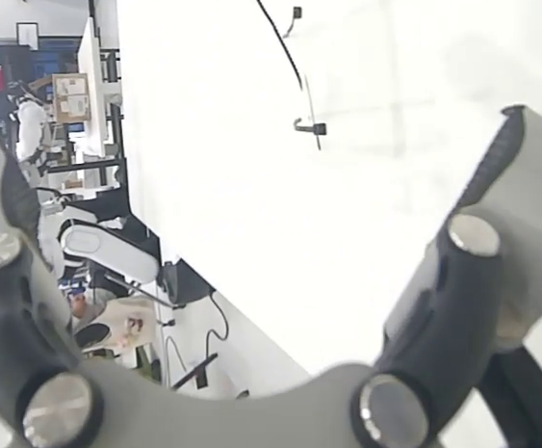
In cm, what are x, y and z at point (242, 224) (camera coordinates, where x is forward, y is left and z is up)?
(38.3, 2.3, 0.6)

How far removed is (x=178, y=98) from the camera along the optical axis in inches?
19.69

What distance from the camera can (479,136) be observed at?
0.157 meters

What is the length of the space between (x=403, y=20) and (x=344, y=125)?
65 millimetres

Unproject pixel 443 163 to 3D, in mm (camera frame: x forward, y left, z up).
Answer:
(174, -69, 27)

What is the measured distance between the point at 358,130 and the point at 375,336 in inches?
4.08

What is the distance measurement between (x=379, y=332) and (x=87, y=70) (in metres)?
2.106

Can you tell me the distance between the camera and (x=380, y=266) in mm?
225

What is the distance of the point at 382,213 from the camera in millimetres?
215

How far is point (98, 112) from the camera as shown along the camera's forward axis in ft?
5.837

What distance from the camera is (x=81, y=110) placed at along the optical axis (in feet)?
6.480

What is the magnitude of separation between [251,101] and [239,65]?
37 mm

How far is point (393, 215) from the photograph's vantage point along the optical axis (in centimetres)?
20.8

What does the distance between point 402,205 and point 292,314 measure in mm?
147

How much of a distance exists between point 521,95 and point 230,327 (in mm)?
2601

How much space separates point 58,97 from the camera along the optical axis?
1.922m

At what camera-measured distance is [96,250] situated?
82.74 inches

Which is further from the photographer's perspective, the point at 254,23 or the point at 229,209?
the point at 229,209

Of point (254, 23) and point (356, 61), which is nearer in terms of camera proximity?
point (356, 61)

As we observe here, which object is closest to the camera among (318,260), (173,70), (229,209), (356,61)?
(356,61)

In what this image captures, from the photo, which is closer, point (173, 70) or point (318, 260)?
point (318, 260)

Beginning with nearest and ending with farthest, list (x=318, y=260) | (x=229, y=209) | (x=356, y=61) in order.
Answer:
1. (x=356, y=61)
2. (x=318, y=260)
3. (x=229, y=209)

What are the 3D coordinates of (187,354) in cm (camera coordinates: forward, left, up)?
(370.1, 64.7, -93.8)
